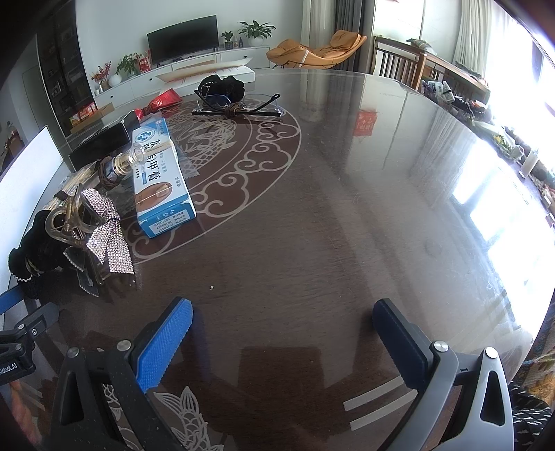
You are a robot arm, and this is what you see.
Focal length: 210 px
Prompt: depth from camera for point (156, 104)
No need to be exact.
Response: 28 centimeters.

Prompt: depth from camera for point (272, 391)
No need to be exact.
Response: 9 centimeters.

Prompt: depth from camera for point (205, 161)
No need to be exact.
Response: 19 centimeters.

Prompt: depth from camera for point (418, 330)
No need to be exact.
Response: 7 centimeters.

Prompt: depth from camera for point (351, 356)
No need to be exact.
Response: 10 centimeters.

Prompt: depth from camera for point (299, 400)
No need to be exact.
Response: 9 centimeters.

